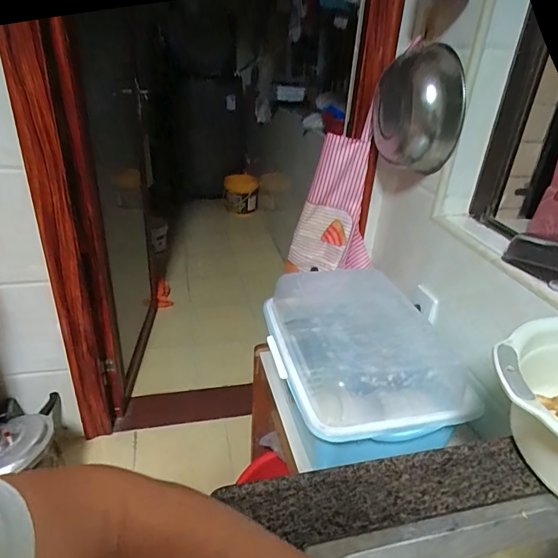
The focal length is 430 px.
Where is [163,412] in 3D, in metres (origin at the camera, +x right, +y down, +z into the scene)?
(-0.416, 0.480, 1.530)

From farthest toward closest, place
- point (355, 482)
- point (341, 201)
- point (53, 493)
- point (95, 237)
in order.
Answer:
point (95, 237)
point (341, 201)
point (355, 482)
point (53, 493)

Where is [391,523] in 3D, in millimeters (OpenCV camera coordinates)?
(109, 236, 410)

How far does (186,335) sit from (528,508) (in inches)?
64.38

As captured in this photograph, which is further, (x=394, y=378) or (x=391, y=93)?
(x=391, y=93)

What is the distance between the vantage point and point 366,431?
0.679 m

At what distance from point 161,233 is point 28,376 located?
136.7 centimetres

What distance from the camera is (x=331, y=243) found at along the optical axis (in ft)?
3.751

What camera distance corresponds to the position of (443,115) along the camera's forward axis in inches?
34.00

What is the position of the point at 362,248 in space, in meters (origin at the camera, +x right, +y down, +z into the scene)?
(0.247, -0.091, 1.261)

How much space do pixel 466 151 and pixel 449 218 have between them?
14.7cm

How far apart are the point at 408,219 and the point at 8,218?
991 mm

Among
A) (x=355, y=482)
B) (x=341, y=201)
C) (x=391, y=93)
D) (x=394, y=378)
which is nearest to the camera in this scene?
(x=355, y=482)

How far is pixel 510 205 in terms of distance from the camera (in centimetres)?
100.0

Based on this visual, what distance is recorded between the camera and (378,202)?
48.61 inches

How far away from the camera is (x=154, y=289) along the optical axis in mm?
2043

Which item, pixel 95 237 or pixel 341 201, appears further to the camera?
pixel 95 237

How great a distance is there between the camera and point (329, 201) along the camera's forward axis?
1.131 m

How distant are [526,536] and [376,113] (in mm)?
870

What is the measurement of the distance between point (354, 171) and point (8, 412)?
3.800ft

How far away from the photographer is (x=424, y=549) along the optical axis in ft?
1.312

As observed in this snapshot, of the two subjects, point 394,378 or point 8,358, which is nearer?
point 394,378

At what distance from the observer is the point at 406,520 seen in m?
0.414
